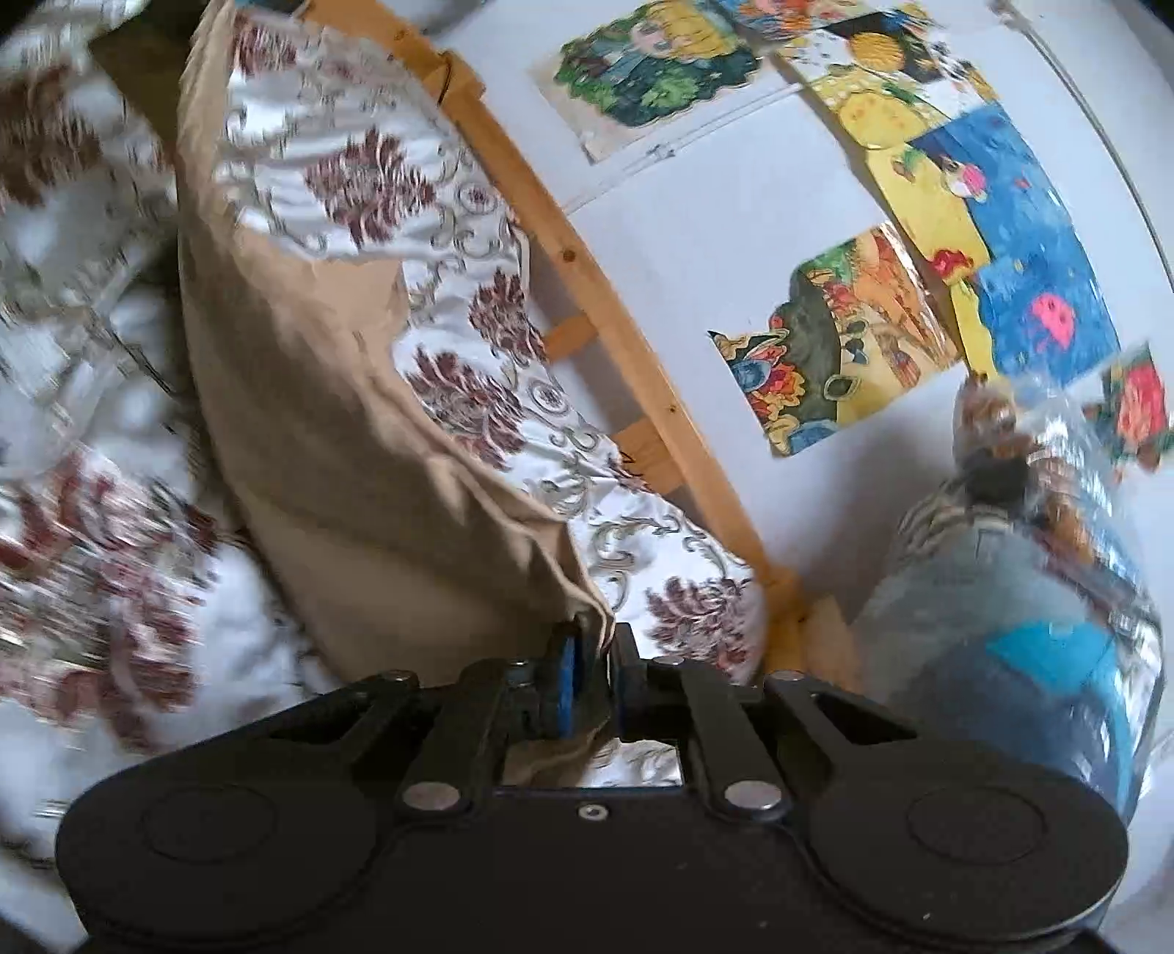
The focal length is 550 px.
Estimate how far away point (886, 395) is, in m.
0.816
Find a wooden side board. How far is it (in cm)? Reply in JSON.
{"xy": [666, 448], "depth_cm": 86.0}
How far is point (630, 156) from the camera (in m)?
0.808
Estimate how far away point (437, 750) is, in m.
0.065
